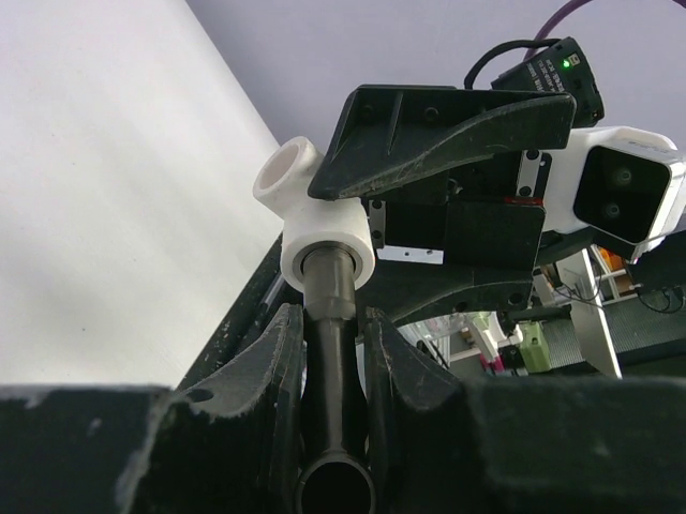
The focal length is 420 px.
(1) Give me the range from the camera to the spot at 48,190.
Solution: roughly 36.4 cm
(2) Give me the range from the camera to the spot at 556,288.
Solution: roughly 102.1 cm
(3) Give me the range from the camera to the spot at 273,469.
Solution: roughly 8.2 cm
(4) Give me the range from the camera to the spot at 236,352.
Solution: roughly 49.0 cm
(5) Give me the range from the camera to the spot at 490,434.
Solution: roughly 3.5 cm
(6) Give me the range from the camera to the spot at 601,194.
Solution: roughly 21.4 cm
